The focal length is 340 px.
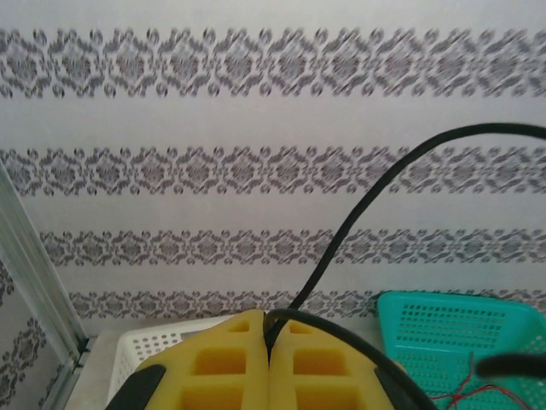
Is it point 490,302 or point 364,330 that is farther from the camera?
point 364,330

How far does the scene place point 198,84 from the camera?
1.257 feet

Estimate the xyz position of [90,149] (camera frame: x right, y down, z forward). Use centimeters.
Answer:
(-22.6, -7.4, 42.7)

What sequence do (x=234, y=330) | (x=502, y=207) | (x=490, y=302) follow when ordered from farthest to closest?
(x=490, y=302), (x=502, y=207), (x=234, y=330)

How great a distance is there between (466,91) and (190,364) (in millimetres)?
443

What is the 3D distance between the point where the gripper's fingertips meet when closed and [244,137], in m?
0.350

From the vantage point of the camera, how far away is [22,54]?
1.184ft

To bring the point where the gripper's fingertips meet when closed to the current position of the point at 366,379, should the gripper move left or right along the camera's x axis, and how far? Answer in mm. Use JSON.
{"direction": "right", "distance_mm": 17}

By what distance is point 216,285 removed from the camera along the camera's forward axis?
1.865 feet

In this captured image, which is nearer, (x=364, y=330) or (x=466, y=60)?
(x=466, y=60)

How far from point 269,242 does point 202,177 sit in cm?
14.5

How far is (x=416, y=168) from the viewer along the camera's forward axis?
0.447 metres

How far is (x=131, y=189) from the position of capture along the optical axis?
18.13 inches

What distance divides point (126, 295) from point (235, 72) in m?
0.422

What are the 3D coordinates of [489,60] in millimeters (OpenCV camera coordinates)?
(249, -165, 372)

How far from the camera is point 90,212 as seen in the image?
481mm

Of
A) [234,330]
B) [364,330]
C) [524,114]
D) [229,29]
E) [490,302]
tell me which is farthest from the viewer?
[364,330]

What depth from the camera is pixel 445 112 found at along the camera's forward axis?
1.329 feet

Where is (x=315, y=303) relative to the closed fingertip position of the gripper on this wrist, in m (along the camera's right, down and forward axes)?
(0.084, 0.136, 0.502)

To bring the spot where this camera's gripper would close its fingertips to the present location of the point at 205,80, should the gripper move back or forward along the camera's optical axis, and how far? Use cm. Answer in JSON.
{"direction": "forward", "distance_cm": 28.8}

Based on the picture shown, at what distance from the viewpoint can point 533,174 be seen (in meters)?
0.454

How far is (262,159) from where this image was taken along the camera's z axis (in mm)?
438

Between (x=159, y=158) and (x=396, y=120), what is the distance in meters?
0.302

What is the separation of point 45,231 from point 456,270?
0.654m

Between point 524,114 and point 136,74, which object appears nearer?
point 136,74

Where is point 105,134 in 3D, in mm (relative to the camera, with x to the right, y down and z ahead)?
(-202, -91, 415)

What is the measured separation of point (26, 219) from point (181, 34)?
35.2 cm
